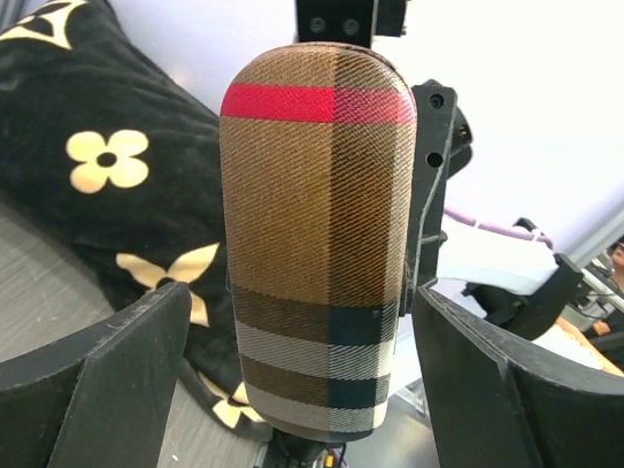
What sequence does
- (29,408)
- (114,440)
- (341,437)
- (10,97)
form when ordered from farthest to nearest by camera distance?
(10,97) → (341,437) → (114,440) → (29,408)

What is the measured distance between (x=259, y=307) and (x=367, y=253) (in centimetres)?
4.5

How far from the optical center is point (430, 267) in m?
0.238

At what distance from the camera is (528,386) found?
72 mm

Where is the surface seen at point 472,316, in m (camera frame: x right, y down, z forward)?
(0.040, 0.021, 0.112)

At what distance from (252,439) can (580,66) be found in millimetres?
720

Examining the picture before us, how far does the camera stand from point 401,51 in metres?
0.701

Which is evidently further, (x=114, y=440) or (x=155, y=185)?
(x=155, y=185)

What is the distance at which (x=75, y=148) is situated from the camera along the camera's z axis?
0.586 metres

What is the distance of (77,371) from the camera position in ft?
0.249

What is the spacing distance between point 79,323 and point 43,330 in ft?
0.154

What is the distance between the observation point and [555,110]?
70.1 cm

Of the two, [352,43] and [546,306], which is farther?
[546,306]

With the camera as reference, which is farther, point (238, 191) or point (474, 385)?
point (238, 191)

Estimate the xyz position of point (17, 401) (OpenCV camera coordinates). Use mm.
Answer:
(-40, 23, 59)

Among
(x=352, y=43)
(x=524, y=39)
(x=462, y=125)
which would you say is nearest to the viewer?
(x=352, y=43)

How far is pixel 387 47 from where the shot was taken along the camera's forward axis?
70.2cm

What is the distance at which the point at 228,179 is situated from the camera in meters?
0.143

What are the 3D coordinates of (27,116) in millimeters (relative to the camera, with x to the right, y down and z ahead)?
(-375, -154, 583)

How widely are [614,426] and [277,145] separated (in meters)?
0.103

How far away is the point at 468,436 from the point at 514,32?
2.348 feet

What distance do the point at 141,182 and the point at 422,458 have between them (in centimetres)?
66.2

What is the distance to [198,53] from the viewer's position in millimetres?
750
